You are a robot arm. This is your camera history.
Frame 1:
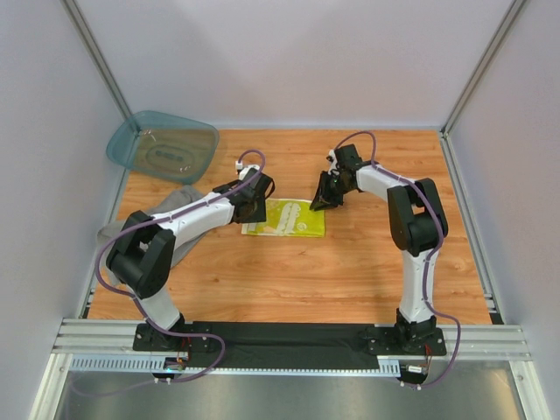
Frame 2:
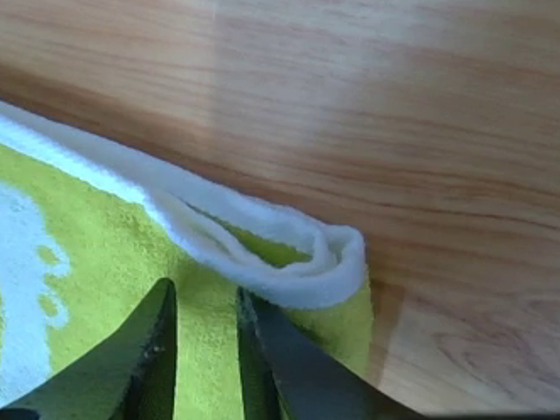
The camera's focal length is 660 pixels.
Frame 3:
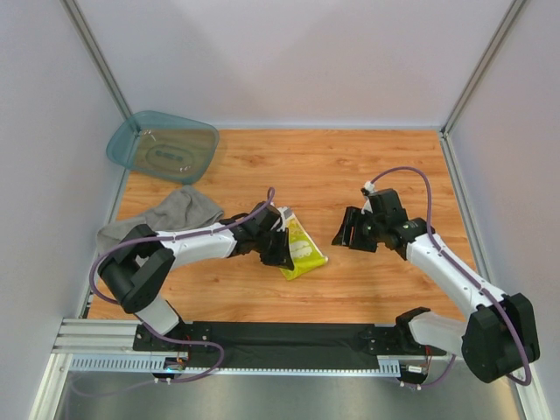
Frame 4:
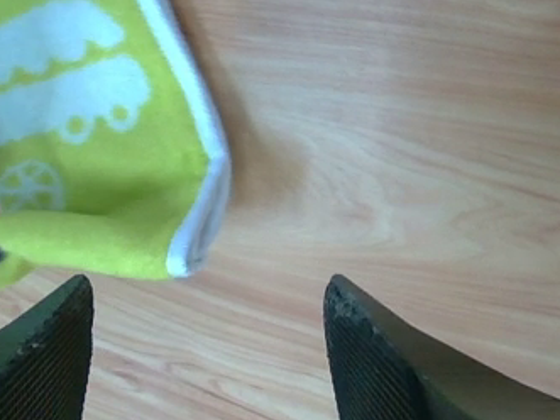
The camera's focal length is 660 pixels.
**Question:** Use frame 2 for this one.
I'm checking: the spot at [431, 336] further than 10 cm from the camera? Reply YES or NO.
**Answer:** YES.

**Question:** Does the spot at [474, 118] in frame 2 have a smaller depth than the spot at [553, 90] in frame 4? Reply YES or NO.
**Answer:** YES.

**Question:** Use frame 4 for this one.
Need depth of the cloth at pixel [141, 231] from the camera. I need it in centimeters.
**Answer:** 22.1

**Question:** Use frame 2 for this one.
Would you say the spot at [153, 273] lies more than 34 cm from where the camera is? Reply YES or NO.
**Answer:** NO.

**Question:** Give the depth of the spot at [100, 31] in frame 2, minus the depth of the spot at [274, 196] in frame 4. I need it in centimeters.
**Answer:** -11.0

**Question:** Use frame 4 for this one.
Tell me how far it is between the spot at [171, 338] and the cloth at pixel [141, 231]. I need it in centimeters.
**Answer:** 8.4

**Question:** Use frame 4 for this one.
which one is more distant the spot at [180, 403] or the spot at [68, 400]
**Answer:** spot at [180, 403]

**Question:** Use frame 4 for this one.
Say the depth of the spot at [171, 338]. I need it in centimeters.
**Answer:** 28.9

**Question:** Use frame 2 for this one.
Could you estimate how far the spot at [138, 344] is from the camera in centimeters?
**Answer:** 9.9

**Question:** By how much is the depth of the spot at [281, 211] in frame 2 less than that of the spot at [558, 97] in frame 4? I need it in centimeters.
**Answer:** 6.1

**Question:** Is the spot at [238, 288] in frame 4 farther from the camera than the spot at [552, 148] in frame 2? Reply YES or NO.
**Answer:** YES.

